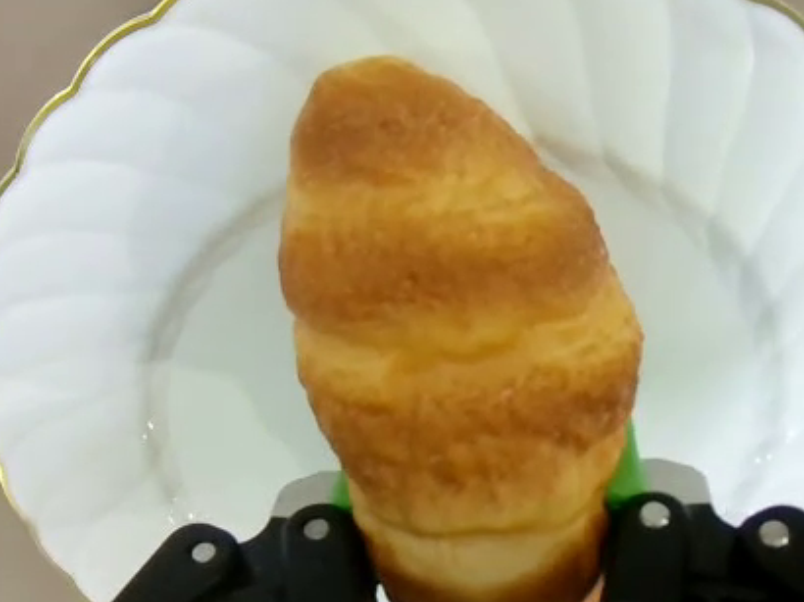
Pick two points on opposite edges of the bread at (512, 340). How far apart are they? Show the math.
Actual size ≈ 5.0 cm
Edges: (317, 418), (626, 295)
Size in pixels = √((626 - 317)² + (418 - 295)²) = 333 px
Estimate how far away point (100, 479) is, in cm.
14.3
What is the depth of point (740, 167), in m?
0.12
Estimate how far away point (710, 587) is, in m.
0.10
